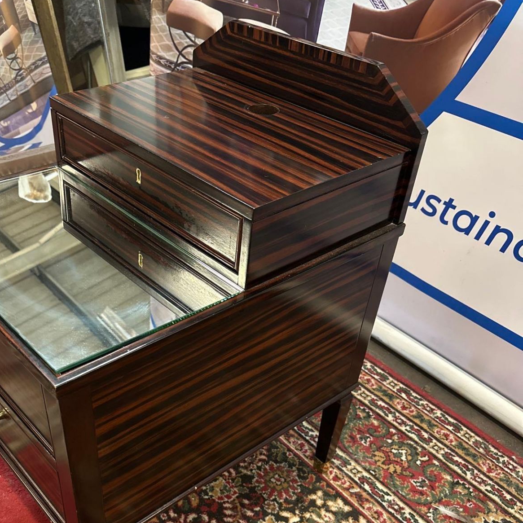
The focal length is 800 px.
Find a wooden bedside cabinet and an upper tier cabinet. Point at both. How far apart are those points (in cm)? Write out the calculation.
Wooden bedside cabinet: at (168, 278), depth ≈ 109.0 cm
Upper tier cabinet: at (243, 153), depth ≈ 109.6 cm
Gap across the image ≈ 20.0 cm
Depth gap = 109.6 - 109.0 = 0.6 cm
Total distance = sqrt(gap across the image^2 + depth gap^2) = sqrt(20.0^2 + 0.6^2) = 20.0 cm
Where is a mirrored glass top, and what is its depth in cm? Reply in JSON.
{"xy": [41, 270], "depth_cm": 109.4}
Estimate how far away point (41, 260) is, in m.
1.112
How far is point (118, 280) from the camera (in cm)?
108.1
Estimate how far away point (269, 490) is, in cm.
154.1
